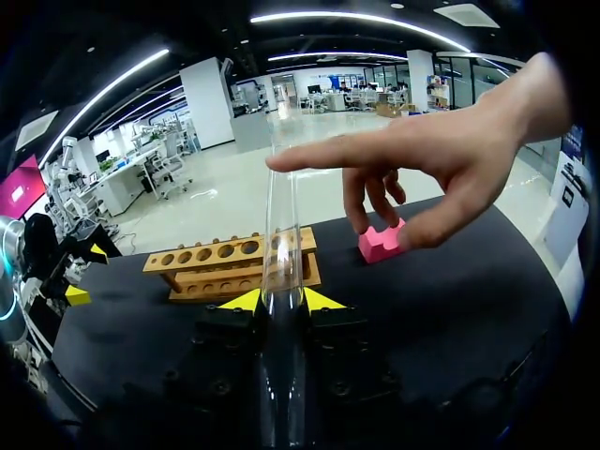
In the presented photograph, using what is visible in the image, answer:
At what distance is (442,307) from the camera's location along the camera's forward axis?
182 mm

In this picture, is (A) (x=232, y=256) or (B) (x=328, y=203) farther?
(B) (x=328, y=203)

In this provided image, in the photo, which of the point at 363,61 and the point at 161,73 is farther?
the point at 363,61

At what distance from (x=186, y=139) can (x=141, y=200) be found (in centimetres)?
246.5

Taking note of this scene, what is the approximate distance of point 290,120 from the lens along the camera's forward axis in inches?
199.01

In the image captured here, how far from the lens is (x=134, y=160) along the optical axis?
8.602 feet

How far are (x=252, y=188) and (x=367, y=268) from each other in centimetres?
221.3

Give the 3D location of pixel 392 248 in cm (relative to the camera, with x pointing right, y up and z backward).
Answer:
(15.5, -4.6, -26.4)

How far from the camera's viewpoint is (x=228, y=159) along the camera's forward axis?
3547 mm

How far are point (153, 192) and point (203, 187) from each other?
4.458ft

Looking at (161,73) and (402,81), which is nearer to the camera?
(161,73)

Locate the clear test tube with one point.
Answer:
(280, 225)

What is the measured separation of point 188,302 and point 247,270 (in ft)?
0.362

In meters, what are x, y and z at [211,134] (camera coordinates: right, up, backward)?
(-1.934, 2.121, -4.446)

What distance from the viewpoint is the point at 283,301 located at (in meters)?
0.094

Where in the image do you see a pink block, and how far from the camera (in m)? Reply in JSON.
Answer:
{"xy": [381, 241], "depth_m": 0.256}

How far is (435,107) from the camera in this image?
3.952 meters

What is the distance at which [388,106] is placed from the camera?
475.9cm

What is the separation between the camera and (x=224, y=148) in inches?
173.43
